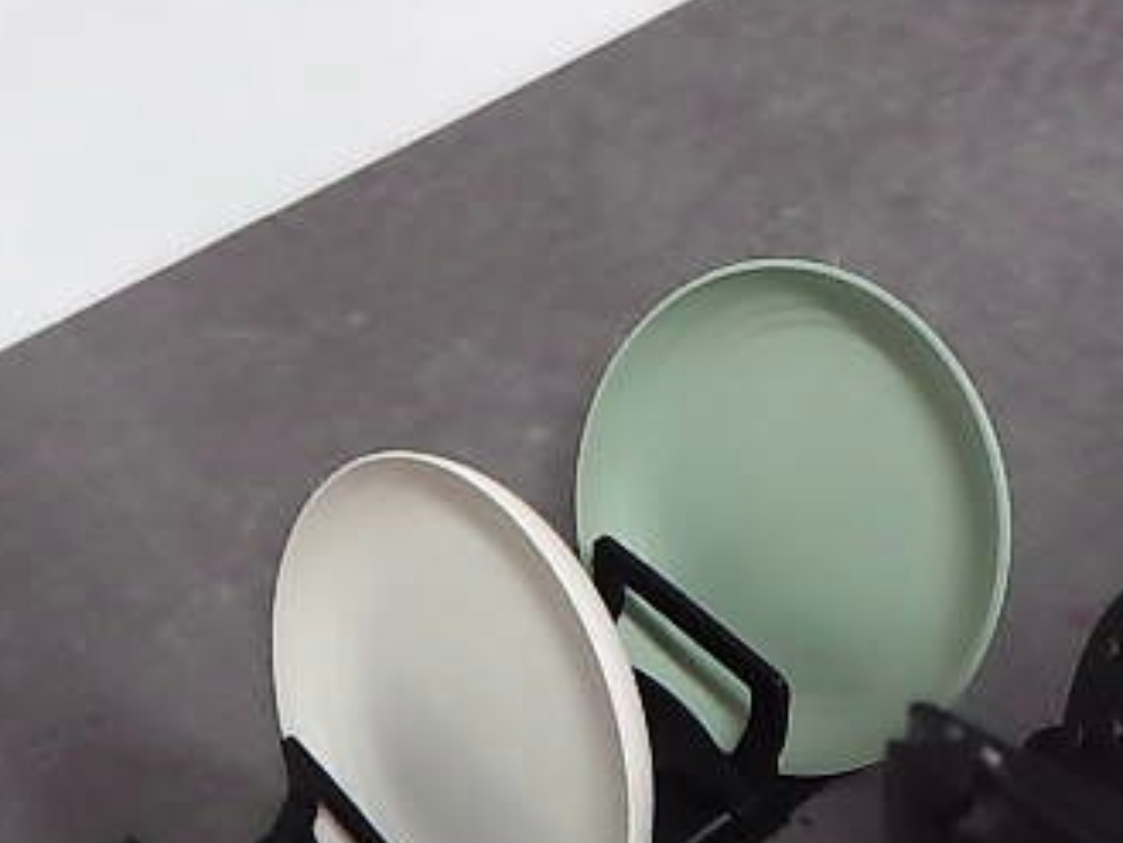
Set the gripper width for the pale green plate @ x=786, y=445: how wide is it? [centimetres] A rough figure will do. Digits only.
19
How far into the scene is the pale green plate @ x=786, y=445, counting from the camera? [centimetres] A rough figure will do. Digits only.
63
